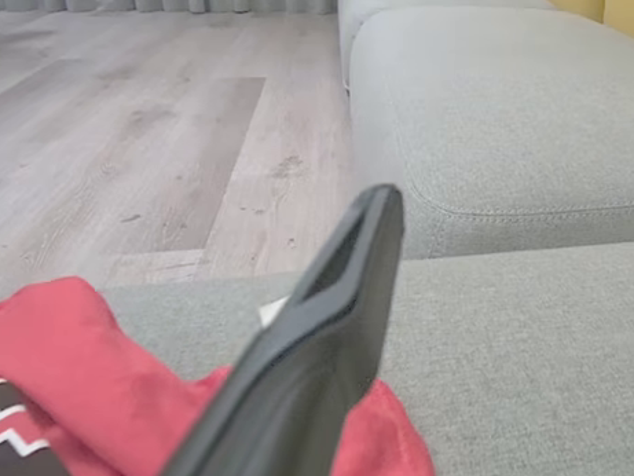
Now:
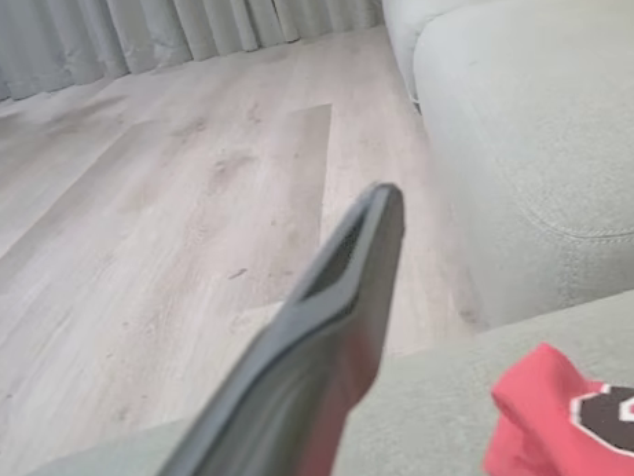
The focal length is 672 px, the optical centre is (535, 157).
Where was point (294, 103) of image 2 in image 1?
[229, 71]
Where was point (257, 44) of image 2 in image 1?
[205, 8]
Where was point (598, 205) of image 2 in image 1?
[474, 187]
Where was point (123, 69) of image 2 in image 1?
[60, 5]
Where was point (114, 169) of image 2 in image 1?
[28, 99]
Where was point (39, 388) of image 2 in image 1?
out of view
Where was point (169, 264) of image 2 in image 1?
[64, 198]
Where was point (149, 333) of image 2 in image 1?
[27, 258]
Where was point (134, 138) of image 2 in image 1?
[56, 72]
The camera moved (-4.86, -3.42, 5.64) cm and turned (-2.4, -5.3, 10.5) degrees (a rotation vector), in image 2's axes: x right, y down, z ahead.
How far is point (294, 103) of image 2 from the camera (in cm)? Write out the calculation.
In image 1: (229, 71)
Lens distortion: small
Corrected for the turn = (229, 71) rotated by (2.4, 5.3, -10.5) degrees = (287, 96)
Shift in x = 287 - 294 = -7 px, too small to triangulate
Depth by eye ~ 229.4 cm
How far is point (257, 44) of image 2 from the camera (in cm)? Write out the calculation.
In image 1: (205, 8)
Lens distortion: small
Corrected for the turn = (205, 8) rotated by (2.4, 5.3, -10.5) degrees = (253, 40)
Shift in x = 253 - 257 = -4 px, too small to triangulate
Depth by eye ~ 342.9 cm
